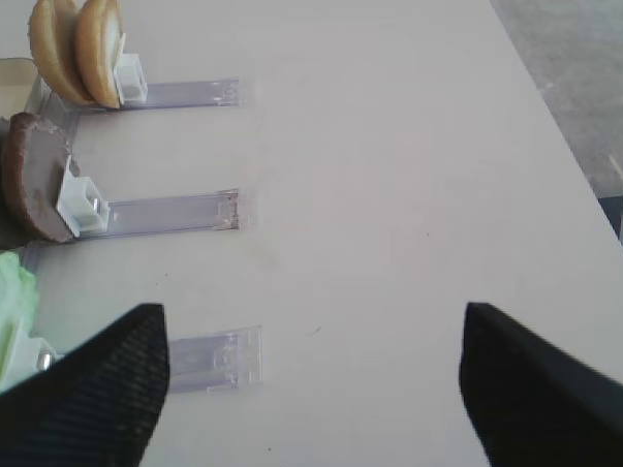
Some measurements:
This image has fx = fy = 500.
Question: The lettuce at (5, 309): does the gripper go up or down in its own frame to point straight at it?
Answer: down

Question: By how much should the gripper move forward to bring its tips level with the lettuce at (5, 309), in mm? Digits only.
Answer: 148

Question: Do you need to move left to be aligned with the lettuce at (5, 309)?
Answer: Yep

